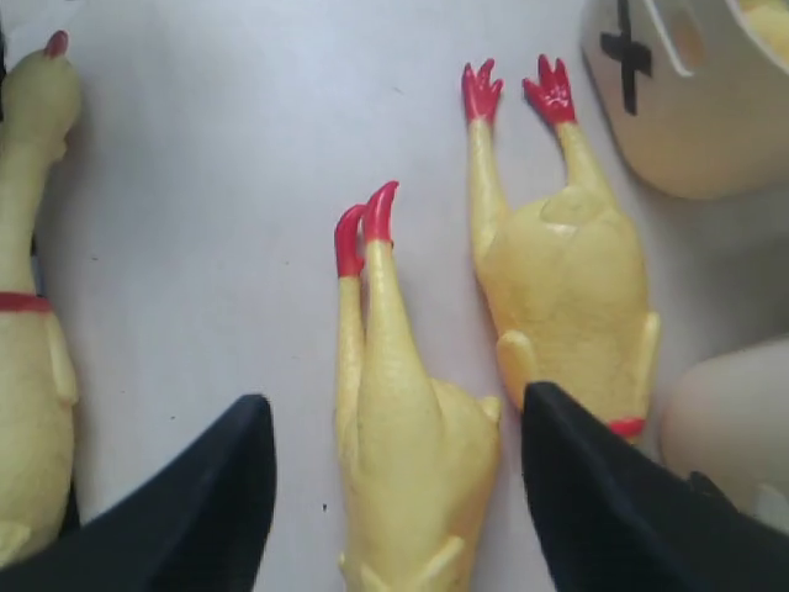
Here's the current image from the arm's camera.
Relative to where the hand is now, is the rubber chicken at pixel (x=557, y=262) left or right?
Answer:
Right.
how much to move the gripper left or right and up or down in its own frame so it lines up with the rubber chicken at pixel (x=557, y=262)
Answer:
7.9 cm to the right, 2.4 cm down.
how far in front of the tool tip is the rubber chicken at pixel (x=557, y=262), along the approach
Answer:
17.0 cm.
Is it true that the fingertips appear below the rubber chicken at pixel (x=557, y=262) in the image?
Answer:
Yes.
